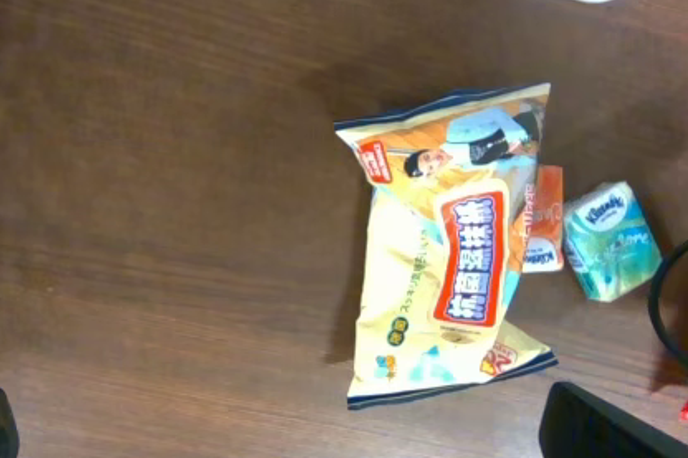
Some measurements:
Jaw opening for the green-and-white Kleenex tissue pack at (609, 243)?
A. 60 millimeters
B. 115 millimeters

A. 60 millimeters

